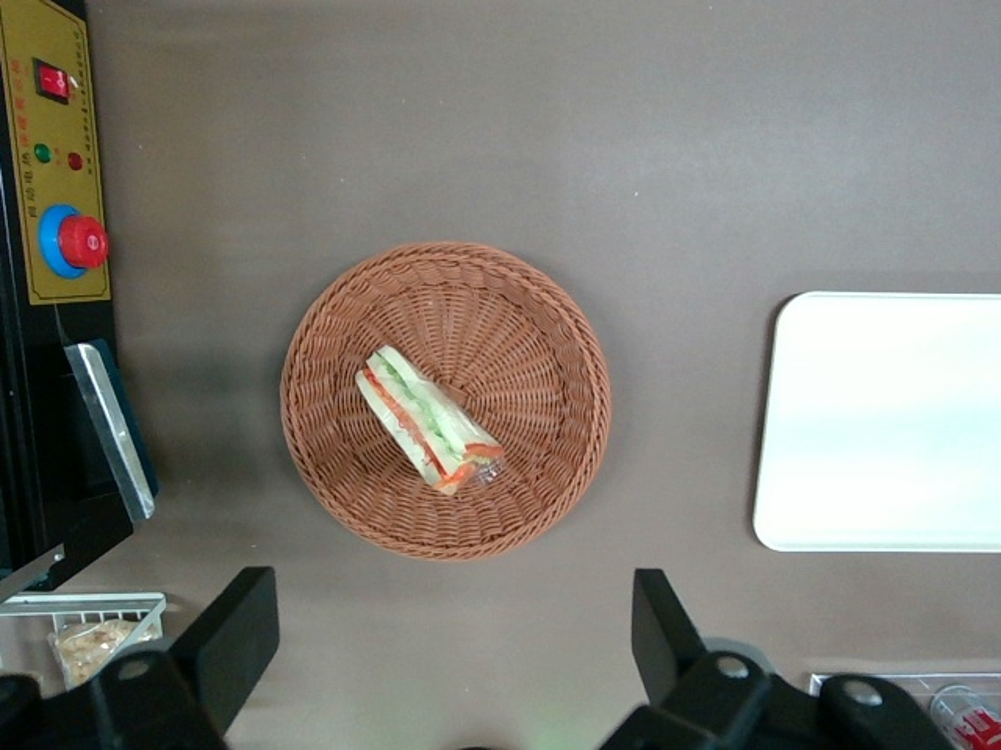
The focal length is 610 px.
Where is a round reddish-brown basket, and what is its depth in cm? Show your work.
Pixel: (530, 328)
Edges: (280, 401), (610, 401)
Size in pixels = 610 - 280 = 330 px
True size ≈ 29.2 cm
Depth = focal length × true size / size in pixels = 610 × 29.2 / 330 = 54.0 cm
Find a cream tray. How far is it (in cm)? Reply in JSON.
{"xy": [884, 421], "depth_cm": 59.9}
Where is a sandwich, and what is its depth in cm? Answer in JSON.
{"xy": [424, 417], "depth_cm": 50.3}
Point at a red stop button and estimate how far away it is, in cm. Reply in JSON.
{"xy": [63, 235], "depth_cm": 47.3}
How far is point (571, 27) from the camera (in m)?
0.525
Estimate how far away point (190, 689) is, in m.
0.104
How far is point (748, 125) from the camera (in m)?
0.542
